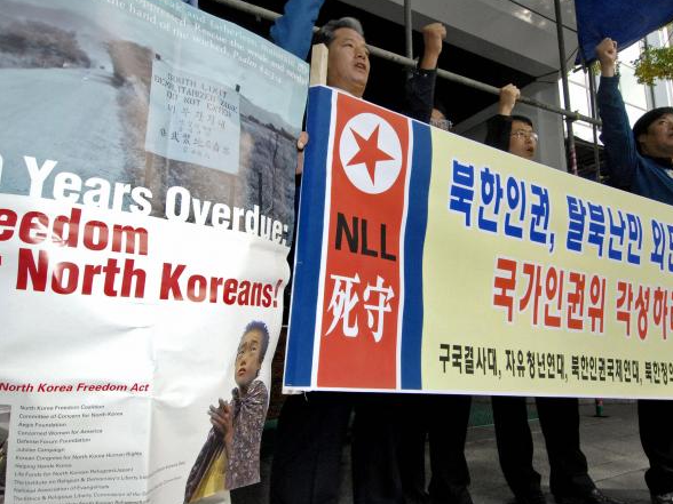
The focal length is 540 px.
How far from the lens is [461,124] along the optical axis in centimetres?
603

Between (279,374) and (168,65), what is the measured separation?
45.3 inches

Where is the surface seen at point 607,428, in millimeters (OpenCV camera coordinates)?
(2293, 1492, 4584)

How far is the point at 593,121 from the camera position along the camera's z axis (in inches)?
123

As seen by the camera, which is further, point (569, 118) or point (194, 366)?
point (569, 118)

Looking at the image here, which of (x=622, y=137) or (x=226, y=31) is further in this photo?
(x=622, y=137)

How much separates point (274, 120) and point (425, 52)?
0.92 meters

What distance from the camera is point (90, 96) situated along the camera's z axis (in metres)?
1.08

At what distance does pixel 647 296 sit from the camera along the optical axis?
2294mm

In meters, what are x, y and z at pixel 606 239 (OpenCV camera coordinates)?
(1.09, -0.05, 2.18)

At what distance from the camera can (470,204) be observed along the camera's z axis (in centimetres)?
179

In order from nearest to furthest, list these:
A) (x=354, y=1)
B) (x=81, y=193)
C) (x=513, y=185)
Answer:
(x=81, y=193) → (x=513, y=185) → (x=354, y=1)

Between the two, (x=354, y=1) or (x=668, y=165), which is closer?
(x=668, y=165)

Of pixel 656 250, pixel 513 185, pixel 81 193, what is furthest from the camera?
pixel 656 250

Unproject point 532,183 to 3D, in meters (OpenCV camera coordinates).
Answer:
(0.73, -0.26, 1.99)

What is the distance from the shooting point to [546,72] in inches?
215

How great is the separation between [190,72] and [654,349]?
2.11 m

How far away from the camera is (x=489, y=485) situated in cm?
291

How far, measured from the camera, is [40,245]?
39.4 inches

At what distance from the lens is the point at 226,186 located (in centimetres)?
126

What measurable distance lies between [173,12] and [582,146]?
6.76 meters

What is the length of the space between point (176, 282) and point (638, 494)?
2756mm

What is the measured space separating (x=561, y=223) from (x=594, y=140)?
88.0 inches
